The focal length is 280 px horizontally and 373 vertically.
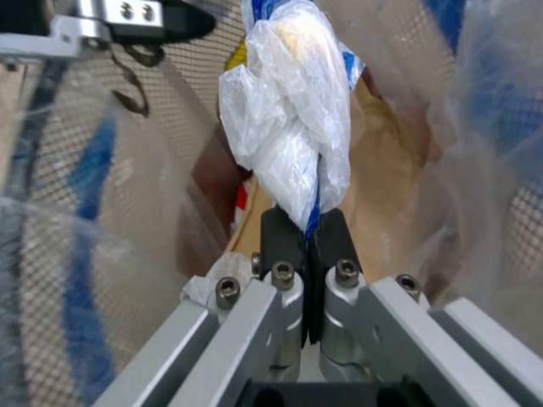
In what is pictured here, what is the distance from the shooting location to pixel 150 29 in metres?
0.158

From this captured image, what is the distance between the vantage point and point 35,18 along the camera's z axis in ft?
0.409

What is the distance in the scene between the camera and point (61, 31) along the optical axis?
0.131 meters

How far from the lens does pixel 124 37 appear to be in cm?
15.4

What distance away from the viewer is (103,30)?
144 mm

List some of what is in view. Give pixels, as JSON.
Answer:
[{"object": "tan paper bag", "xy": [373, 169]}]

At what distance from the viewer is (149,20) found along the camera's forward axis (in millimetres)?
157
